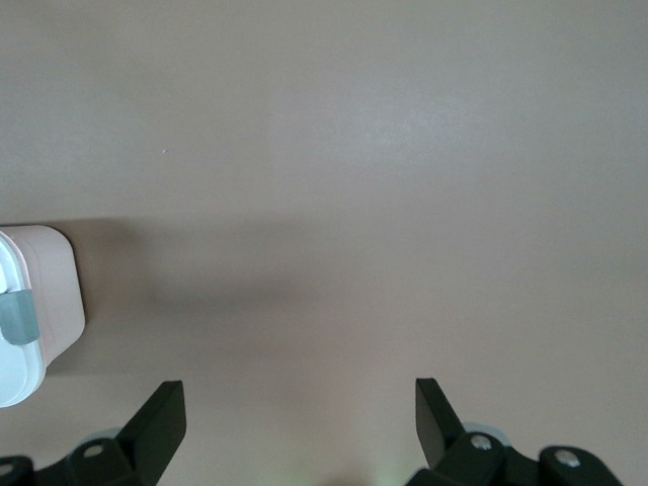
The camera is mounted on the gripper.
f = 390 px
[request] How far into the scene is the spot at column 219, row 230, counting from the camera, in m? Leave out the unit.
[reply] 0.603
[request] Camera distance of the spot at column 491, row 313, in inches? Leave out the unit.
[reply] 24.5
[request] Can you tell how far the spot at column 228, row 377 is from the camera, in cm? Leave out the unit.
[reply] 65.3
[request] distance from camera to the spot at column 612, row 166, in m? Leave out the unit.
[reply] 0.572
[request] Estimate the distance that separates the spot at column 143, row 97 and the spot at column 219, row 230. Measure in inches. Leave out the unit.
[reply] 8.7
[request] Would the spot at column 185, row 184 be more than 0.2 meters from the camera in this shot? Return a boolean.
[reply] True
